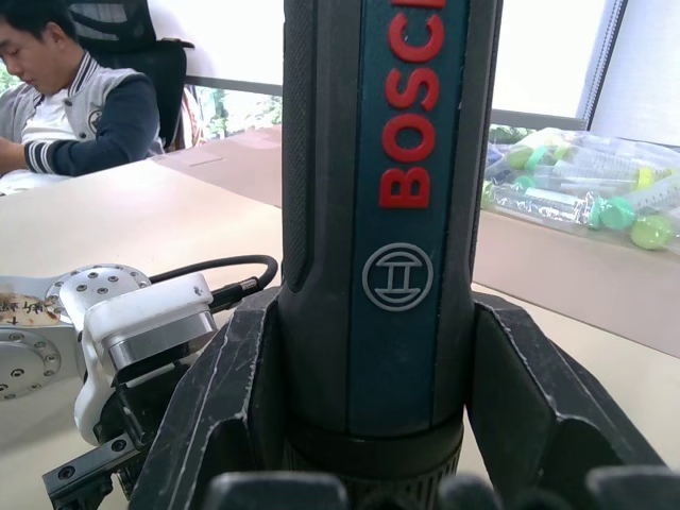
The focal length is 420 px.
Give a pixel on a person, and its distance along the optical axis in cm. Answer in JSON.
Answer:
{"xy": [64, 100], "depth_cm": 115.9}

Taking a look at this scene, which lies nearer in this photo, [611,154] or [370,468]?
[370,468]

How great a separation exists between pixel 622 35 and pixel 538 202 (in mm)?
476

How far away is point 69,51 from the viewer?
45.40 inches

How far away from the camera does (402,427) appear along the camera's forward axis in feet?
0.245

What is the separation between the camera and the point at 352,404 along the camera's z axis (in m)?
0.073

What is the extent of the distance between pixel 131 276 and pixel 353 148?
0.757 feet

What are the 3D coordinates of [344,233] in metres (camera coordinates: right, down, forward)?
(0.000, -0.003, 0.065)

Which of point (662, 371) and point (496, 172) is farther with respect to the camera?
point (496, 172)

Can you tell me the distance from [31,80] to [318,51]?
145.0cm

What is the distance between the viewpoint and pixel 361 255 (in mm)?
65

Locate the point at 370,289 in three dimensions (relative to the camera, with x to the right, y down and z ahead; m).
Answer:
(0.005, 0.006, 0.067)

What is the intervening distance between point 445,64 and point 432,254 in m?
0.029

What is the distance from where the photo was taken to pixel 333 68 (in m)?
0.061

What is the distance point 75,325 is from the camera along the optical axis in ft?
0.719

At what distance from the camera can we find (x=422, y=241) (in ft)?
0.217

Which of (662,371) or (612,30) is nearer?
(662,371)

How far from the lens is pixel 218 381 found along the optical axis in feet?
0.200
